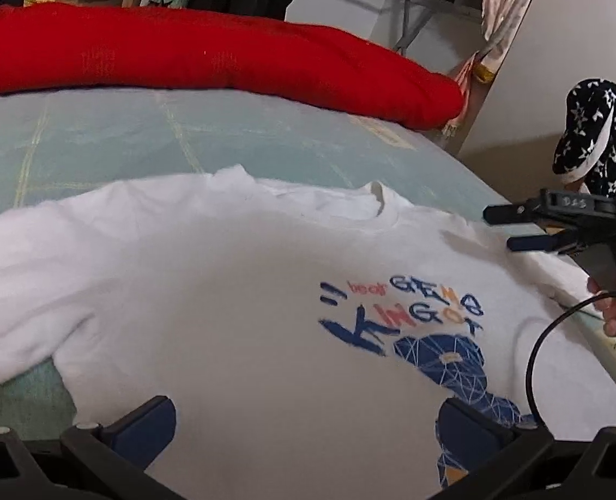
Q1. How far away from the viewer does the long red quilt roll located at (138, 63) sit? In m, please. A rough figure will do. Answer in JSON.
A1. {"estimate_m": 0.51}

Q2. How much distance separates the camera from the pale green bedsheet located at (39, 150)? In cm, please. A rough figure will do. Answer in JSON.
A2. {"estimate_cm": 32}

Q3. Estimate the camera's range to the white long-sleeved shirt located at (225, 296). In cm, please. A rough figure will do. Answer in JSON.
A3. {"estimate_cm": 22}

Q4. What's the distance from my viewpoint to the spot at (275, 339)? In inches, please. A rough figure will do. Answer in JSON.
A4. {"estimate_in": 8}

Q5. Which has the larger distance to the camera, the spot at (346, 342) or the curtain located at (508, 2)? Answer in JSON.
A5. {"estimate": "curtain located at (508, 2)"}

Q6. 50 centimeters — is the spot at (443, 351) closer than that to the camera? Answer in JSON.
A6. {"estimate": true}

